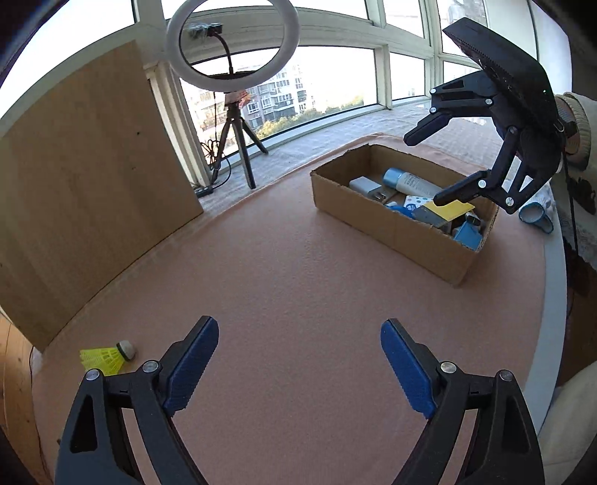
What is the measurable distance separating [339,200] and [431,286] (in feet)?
0.543

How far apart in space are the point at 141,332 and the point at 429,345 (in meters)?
0.353

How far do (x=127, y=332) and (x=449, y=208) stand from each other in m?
0.489

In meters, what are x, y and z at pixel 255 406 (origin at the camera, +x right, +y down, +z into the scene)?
(-0.041, 0.143, 0.178)

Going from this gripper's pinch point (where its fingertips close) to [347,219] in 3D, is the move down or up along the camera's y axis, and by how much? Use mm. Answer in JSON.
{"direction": "up", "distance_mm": 84}

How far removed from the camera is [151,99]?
10.80 inches

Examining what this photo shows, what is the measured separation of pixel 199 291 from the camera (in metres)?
0.286

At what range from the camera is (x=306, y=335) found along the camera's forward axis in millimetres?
225

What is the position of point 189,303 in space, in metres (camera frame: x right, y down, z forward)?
(-0.146, 0.066, 0.273)

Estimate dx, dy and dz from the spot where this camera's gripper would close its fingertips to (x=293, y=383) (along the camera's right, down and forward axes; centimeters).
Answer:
(-0.5, 8.7, 6.0)

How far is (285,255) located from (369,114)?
0.820 m

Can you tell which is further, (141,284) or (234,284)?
(141,284)

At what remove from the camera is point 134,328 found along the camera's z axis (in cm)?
25.4

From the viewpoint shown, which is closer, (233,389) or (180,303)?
(233,389)

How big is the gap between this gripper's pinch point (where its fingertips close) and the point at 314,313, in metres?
0.115

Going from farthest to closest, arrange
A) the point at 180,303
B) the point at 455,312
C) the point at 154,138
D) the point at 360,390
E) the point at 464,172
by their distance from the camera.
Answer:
the point at 464,172, the point at 154,138, the point at 180,303, the point at 455,312, the point at 360,390

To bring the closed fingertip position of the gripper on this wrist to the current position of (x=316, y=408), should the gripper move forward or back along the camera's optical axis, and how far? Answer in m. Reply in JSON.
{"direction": "forward", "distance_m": 0.041}

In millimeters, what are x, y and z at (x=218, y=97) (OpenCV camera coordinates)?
(-172, -332, 383)

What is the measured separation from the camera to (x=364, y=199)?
10.45 inches

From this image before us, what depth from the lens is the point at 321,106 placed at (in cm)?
69.7

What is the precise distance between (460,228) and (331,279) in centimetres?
18.6

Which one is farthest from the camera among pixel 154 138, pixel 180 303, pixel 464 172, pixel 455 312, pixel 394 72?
pixel 394 72

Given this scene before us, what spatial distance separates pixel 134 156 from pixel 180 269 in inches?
8.78

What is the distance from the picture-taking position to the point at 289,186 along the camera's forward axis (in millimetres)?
431

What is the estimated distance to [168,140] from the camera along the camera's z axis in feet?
1.081

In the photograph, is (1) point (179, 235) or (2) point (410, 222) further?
(1) point (179, 235)

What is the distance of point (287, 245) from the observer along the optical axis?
1.047ft
